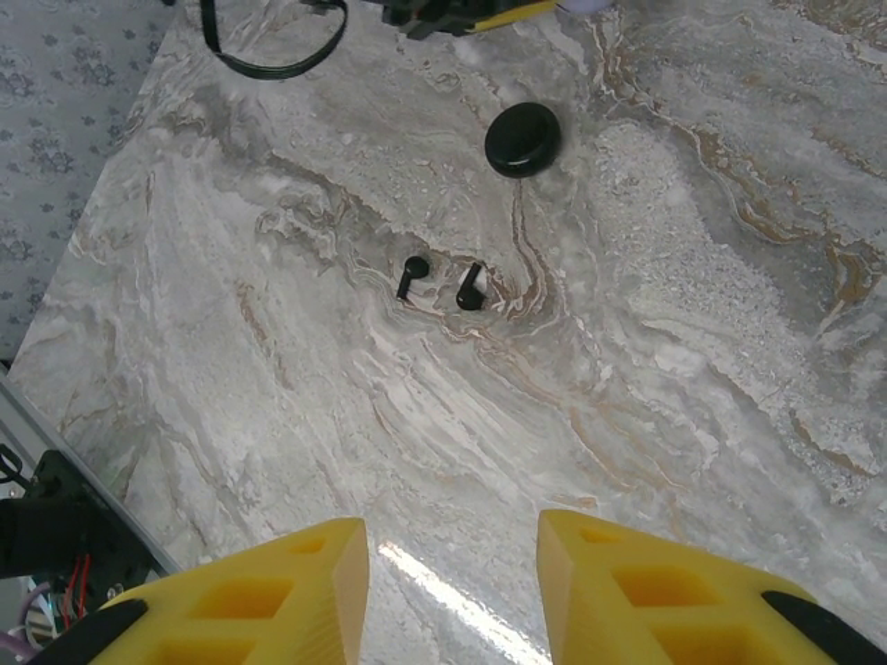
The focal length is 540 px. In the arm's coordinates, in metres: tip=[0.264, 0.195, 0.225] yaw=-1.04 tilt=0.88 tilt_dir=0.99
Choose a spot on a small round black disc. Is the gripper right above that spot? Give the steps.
Small round black disc: at (521, 144)
Where the gripper would land: (648, 516)
Offset right in the image ≈ -0.043 m
Offset up in the image ≈ 0.220 m
Image right, in the arm's axes = (cos(yaw), sin(yaw)) = (cos(-1.04), sin(-1.04)) = (0.506, -0.862)
Image up, in the arm's axes = (-sin(yaw), cos(yaw)) = (0.862, 0.506)
Move = offset right × image right + offset up × image up = -0.043 × (0.506, -0.862) + 0.220 × (0.862, 0.506) = (0.168, 0.148) m
Goal = tip + move = (0.264, 0.195) + (0.168, 0.148) = (0.432, 0.343) m
Length of the move = √(0.168² + 0.148²) = 0.224 m
Lined up (within 0.02 m)? 0.224 ≥ 0.02, so no
